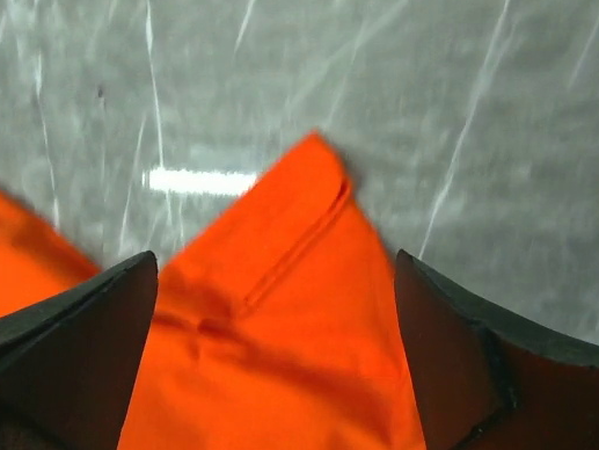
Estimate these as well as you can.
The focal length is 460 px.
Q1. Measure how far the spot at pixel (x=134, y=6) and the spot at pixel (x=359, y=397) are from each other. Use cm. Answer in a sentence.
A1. The distance is about 29.1 cm.

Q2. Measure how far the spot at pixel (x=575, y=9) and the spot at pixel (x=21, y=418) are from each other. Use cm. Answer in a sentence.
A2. The distance is about 28.1 cm.

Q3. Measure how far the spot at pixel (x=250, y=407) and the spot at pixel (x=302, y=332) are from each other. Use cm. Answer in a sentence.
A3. The distance is about 6.0 cm.

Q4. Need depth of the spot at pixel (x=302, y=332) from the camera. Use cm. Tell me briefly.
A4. Roughly 27.6 cm from the viewpoint.

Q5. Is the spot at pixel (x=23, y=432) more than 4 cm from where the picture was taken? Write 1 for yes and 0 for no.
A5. 1

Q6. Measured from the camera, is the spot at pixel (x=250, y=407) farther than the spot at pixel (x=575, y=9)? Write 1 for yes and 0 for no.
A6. 1

